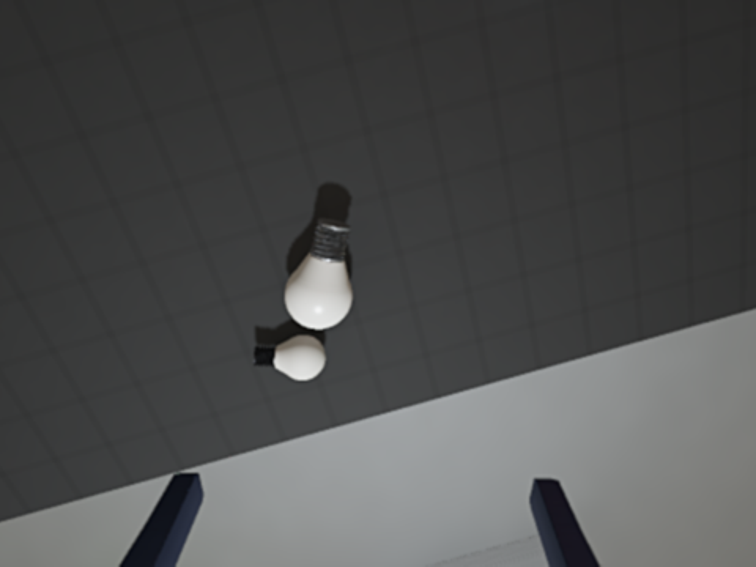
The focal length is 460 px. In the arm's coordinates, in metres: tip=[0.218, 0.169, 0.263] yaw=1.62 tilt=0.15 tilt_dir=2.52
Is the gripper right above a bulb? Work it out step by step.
Bulb: at (322, 279)
Spot straight below the gripper: (348, 239)
Error right in the image ≈ -0.020 m
Error up in the image ≈ -0.018 m
Image right, in the arm's axes = (cos(yaw), sin(yaw)) = (cos(1.62), sin(1.62)) = (-0.049, 0.999)
Image up, in the arm's axes = (-sin(yaw), cos(yaw)) = (-0.999, -0.049)
Move = error right * image right + error up * image up = -0.020 * (-0.049, 0.999) + (-0.018) * (-0.999, -0.049) = (0.019, -0.019) m
Goal = tip + move = (0.218, 0.169) + (0.019, -0.019) = (0.237, 0.150) m
Distance to move = sqrt(0.019^2 + (-0.019)^2) = 0.027 m
Lined up (within 0.02 m)? 0.027 >= 0.02, so no
